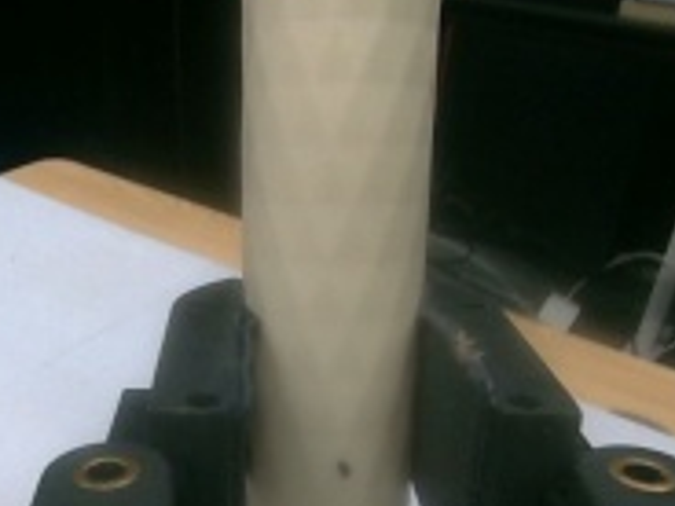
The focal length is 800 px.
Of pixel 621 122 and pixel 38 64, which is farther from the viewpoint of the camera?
pixel 621 122

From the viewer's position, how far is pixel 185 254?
540 mm

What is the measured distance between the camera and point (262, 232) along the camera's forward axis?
9.3 centimetres

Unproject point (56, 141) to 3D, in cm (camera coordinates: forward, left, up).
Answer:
(154.5, 55.2, 21.9)

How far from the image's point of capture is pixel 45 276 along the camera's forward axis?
0.497 m

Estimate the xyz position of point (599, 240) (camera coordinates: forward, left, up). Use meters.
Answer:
(1.803, -0.565, 0.023)

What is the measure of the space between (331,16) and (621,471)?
0.053 metres

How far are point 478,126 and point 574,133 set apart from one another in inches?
9.39

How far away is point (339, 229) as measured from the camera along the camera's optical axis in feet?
0.292

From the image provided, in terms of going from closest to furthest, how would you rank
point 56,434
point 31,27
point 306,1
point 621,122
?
point 306,1
point 56,434
point 31,27
point 621,122

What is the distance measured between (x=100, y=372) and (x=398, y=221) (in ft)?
1.165

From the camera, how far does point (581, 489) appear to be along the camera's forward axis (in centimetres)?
7.1

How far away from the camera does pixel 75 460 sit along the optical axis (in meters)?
0.071

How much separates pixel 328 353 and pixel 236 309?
14 mm

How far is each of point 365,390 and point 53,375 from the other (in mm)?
353

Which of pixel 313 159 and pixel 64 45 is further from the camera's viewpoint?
pixel 64 45

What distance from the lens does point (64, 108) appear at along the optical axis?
153.9 centimetres

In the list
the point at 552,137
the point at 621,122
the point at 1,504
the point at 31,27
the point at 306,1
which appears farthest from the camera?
the point at 552,137

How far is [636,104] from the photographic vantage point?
1678mm

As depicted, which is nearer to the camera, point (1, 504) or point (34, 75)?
point (1, 504)

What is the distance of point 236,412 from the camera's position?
0.244ft

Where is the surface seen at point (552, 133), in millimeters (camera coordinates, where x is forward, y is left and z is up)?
(1827, -464, 256)

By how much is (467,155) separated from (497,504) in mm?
1955
